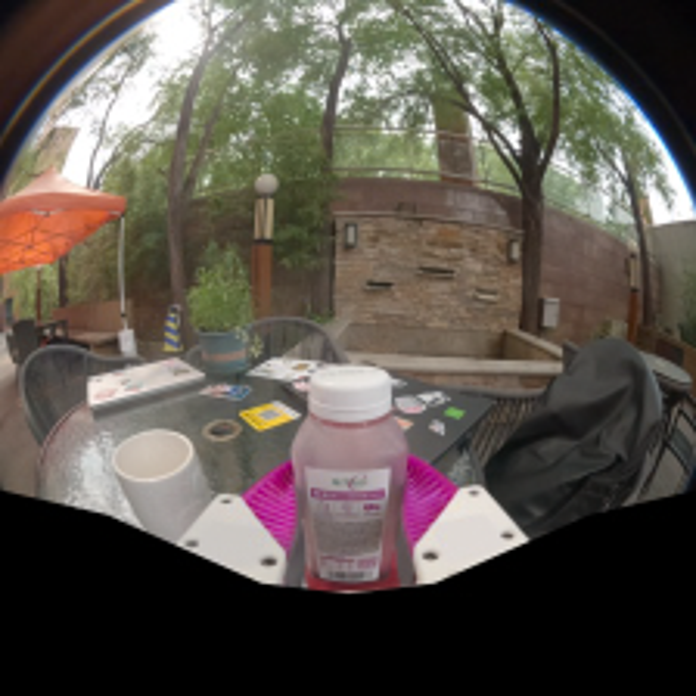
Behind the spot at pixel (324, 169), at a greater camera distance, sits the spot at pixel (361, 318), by 0.9 m.
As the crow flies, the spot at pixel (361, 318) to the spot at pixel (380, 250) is 0.9 m.
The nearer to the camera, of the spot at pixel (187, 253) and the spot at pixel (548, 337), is the spot at pixel (187, 253).
